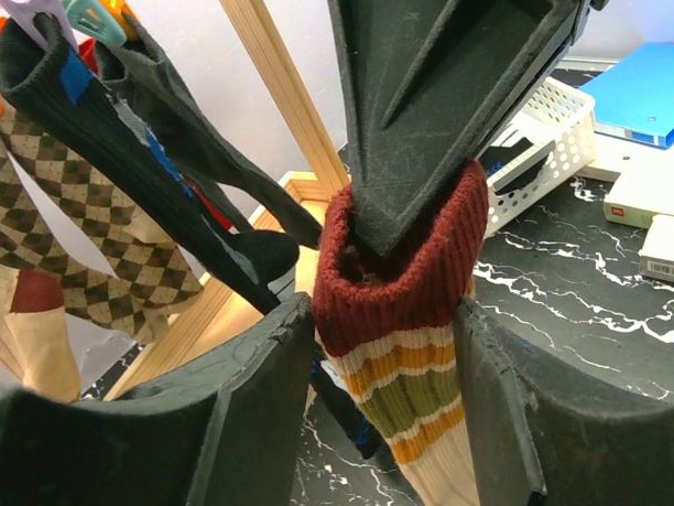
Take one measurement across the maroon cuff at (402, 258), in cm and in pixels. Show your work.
True size: about 4.8 cm
Edges: (317, 277), (482, 242)
Size in pixels = sqrt((482 - 317)^2 + (277 - 242)^2) = 169 px
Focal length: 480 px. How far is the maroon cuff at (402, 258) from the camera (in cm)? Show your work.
Depth = focal length * true size / size in pixels = 480 * 4.8 / 169 = 13.6 cm
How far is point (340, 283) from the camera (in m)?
0.132
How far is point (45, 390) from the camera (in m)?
0.463
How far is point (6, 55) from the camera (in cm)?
18.9
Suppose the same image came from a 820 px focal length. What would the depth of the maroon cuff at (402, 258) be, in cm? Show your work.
Depth = focal length * true size / size in pixels = 820 * 4.8 / 169 = 23.3 cm
